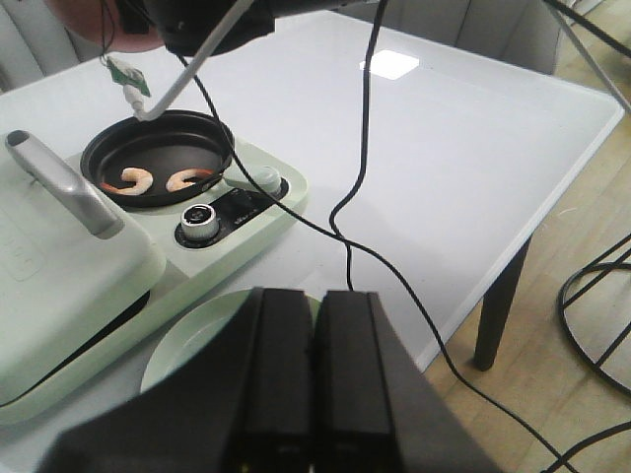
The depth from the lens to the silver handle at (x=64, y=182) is 0.38 m.
